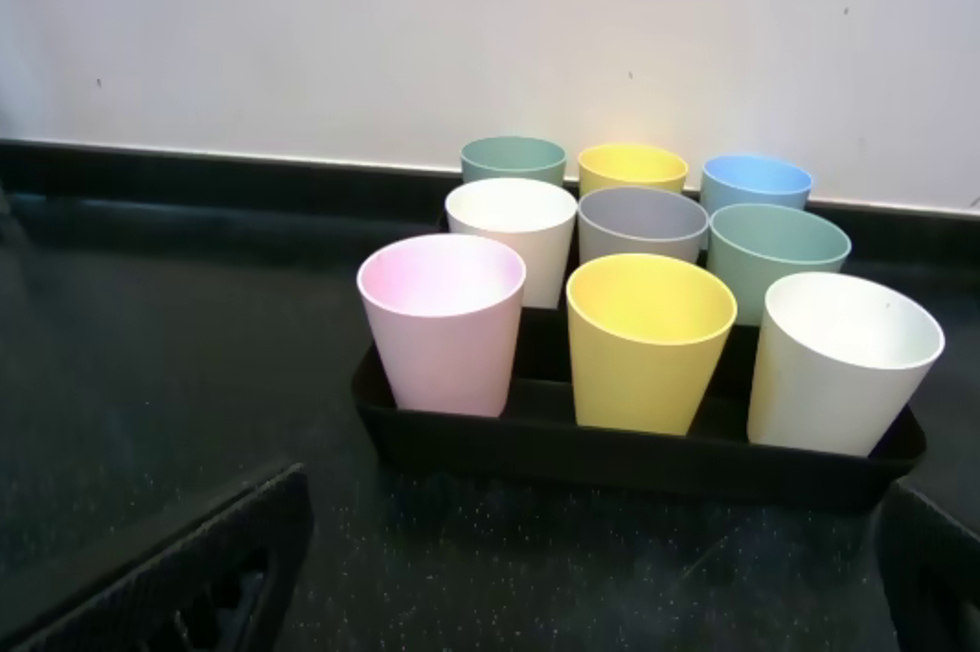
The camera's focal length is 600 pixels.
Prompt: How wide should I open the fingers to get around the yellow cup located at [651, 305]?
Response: It measures about 62 millimeters.

